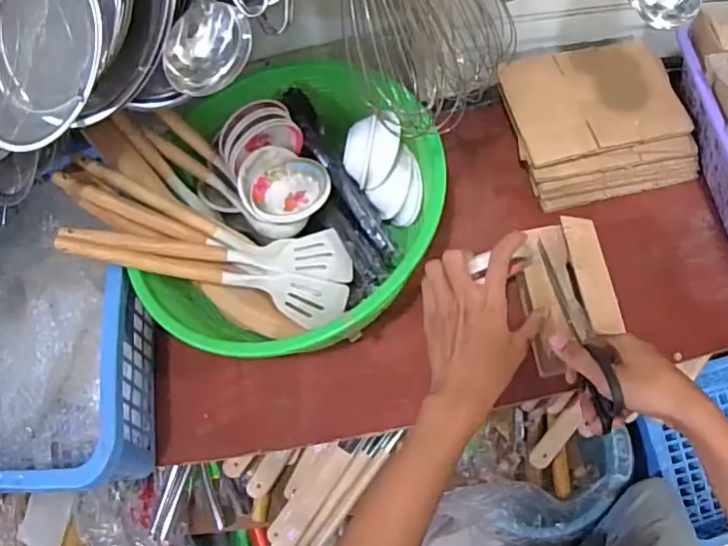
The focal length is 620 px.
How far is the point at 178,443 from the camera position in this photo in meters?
0.67

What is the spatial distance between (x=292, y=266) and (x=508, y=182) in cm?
28.0

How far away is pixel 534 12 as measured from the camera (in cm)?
68.4

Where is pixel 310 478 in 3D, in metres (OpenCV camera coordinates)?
(-0.101, 0.338, 0.989)

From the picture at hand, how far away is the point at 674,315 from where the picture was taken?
23.92 inches

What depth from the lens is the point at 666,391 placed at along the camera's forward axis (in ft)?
1.42

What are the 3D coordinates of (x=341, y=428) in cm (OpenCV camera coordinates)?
(-2.9, 16.5, 64.6)

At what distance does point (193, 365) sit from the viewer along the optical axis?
0.71 meters

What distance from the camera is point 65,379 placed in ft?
2.24

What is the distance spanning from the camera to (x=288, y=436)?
2.124ft

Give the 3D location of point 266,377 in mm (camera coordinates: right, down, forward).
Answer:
(-114, 116, 687)

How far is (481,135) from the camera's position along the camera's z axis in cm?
75.5

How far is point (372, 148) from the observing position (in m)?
0.63
